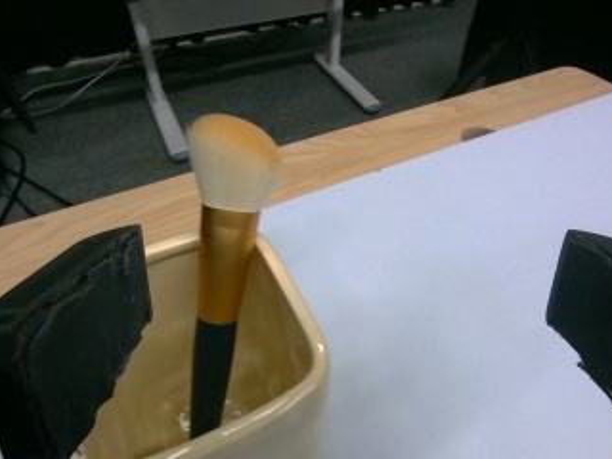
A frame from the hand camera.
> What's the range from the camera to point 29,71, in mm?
1775 mm.
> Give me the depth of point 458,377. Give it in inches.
9.6 in.
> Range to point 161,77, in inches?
69.3 in.
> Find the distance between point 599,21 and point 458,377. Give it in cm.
125.2 cm.
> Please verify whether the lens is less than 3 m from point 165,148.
Yes.
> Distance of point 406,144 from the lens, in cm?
43.6 cm.
